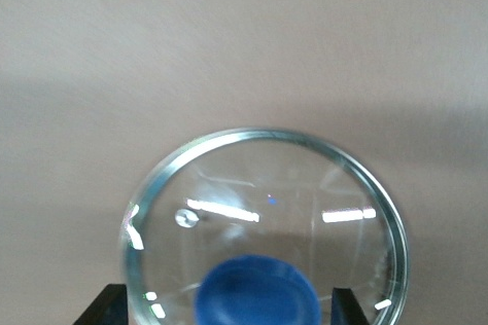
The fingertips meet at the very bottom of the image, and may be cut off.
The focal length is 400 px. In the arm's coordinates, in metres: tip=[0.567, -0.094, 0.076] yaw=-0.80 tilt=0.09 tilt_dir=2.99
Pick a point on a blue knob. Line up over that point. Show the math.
Blue knob: pixel (258, 308)
Going straight down, the gripper lands at: (236, 286)
Gap right in the picture ≈ 0.011 m
Gap up in the picture ≈ -0.010 m
Picture right, in the arm's axes = (cos(yaw), sin(yaw)) = (cos(-0.80), sin(-0.80)) = (0.697, -0.717)
Picture up, in the arm's axes = (-sin(yaw), cos(yaw)) = (0.717, 0.697)
Move = gap right · picture right + gap up · picture up = 0.011 · (0.697, -0.717) + (-0.010) · (0.717, 0.697) = (0.000, -0.015) m
New position = tip + move = (0.567, -0.094) + (0.000, -0.015) = (0.567, -0.109) m
Length of the move = √(0.000² + (-0.015)²) = 0.015 m
Lined up before the move (within 0.02 m)? 0.015 < 0.02, so yes
